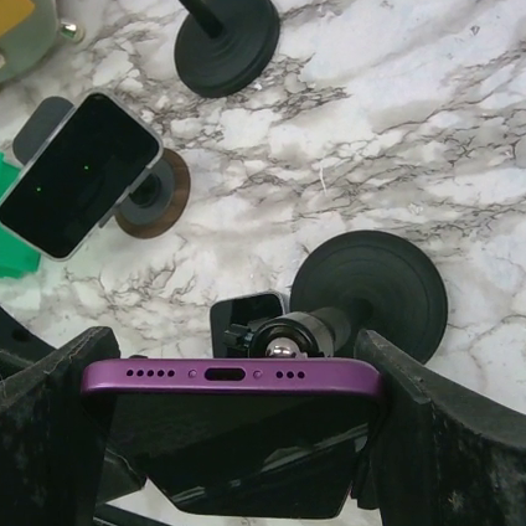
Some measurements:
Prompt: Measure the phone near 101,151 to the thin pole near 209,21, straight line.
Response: 16.2 centimetres

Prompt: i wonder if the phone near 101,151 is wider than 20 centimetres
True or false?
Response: false

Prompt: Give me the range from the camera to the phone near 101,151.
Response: 39.8 centimetres

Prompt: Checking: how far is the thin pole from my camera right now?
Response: 44.2 centimetres

